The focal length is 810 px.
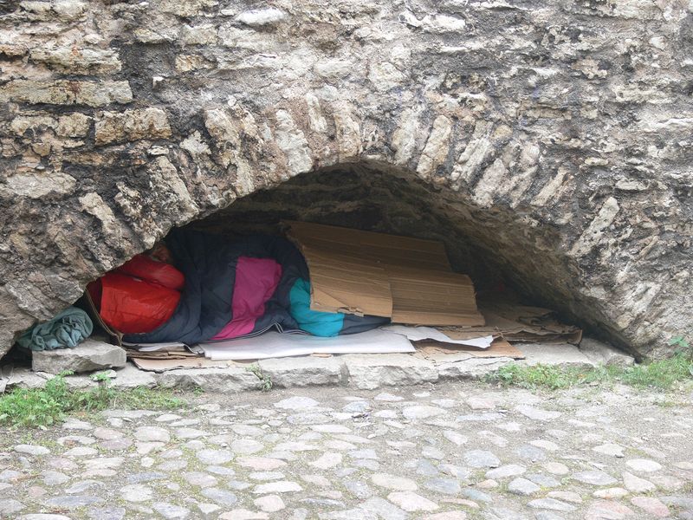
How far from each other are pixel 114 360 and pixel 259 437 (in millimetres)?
938

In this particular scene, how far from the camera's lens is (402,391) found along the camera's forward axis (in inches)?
167

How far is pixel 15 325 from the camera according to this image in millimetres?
3646

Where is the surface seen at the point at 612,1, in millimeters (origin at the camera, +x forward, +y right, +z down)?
(4109, 1346, -1311)

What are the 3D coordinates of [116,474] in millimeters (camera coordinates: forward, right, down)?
(3031, -860, 802)

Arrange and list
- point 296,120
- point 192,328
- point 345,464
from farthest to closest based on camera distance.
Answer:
point 192,328
point 296,120
point 345,464

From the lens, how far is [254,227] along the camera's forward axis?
5.46 m

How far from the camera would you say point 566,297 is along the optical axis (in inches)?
192

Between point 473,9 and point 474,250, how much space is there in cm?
200

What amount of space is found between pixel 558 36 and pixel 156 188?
2115mm

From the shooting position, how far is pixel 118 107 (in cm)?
355

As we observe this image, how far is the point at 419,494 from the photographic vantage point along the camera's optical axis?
2975mm

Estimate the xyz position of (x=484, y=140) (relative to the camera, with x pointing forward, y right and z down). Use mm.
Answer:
(4039, 689, -594)

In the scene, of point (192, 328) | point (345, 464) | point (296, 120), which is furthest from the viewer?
point (192, 328)

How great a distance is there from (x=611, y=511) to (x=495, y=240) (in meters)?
2.26

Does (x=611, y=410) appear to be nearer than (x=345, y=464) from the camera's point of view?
No

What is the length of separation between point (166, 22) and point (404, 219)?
244 cm

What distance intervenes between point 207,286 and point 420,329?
4.23 feet

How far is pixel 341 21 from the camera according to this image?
3830 millimetres

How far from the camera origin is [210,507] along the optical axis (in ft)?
9.07

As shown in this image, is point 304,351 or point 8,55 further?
point 304,351

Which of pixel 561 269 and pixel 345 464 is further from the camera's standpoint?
pixel 561 269

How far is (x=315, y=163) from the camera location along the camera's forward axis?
12.7 ft
